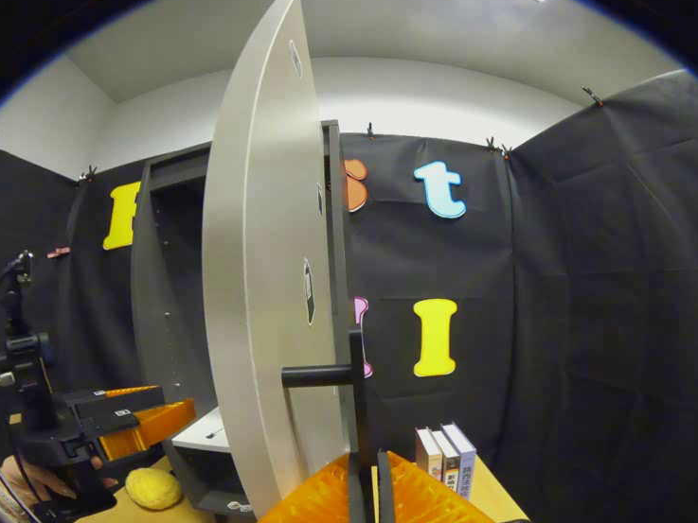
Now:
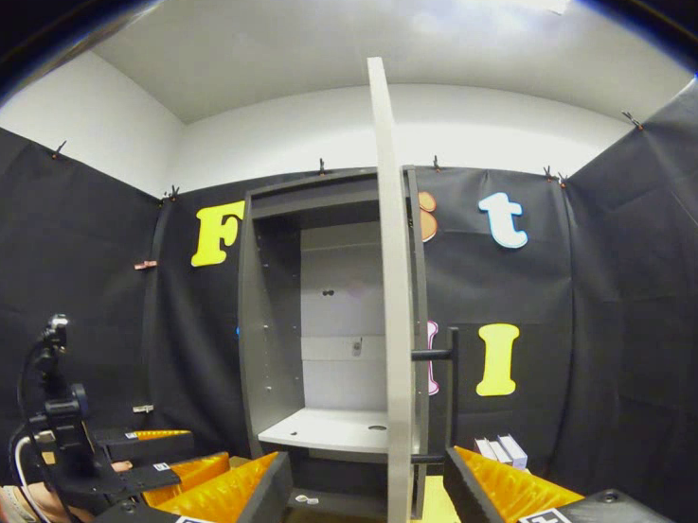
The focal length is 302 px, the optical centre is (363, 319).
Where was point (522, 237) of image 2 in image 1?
[460, 207]
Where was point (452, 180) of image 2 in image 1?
[386, 148]
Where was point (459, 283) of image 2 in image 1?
[390, 255]
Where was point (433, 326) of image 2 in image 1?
[362, 303]
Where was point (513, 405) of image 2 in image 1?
[454, 385]
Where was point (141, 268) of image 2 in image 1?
[54, 256]
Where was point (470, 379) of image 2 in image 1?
[406, 359]
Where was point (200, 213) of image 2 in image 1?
[114, 192]
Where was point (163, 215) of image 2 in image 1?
[78, 197]
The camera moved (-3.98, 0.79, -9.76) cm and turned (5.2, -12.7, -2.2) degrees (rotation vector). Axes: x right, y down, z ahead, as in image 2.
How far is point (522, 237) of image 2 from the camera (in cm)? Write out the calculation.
Same point in image 1: (460, 207)
Lens distortion: too large to triangulate
Estimated depth ≈ 109.0 cm
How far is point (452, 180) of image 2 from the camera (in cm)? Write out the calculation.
Same point in image 1: (386, 148)
Lens distortion: too large to triangulate
Estimated depth ≈ 115.7 cm
